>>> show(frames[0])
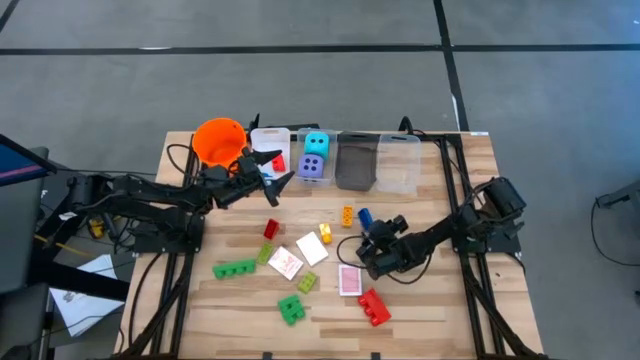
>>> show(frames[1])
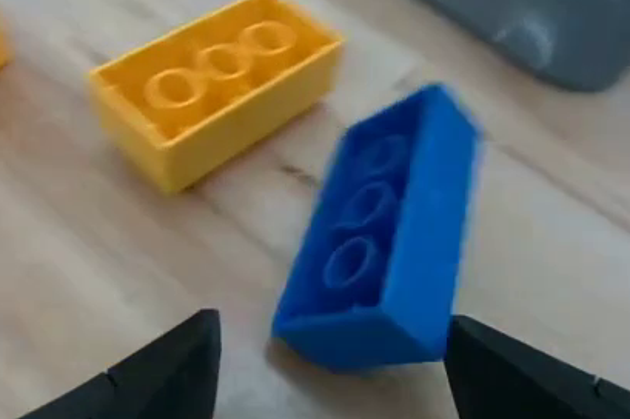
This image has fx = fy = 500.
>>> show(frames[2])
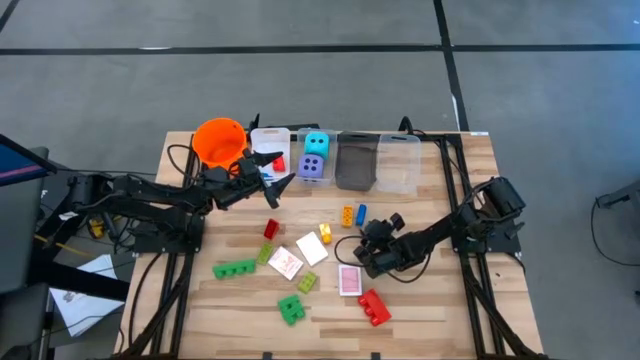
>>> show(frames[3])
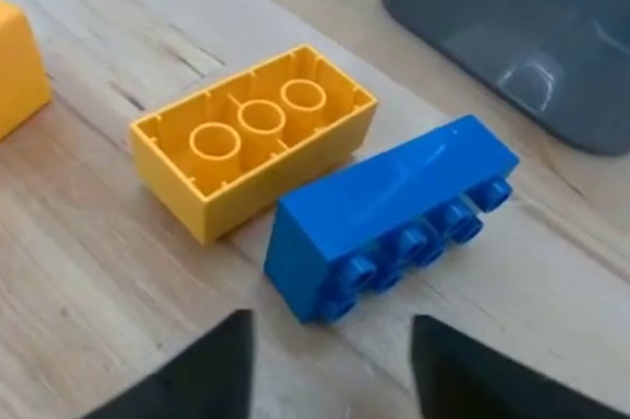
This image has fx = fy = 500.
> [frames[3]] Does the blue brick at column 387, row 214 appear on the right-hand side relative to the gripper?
Yes
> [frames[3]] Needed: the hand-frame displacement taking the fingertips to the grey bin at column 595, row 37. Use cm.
Right by 8.5 cm, then up by 6.3 cm, then forward by 7.3 cm
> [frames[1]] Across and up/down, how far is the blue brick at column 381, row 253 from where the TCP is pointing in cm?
Right by 0.8 cm, then up by 2.0 cm
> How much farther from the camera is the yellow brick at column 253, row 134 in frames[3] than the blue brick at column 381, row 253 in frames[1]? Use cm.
3.5 cm
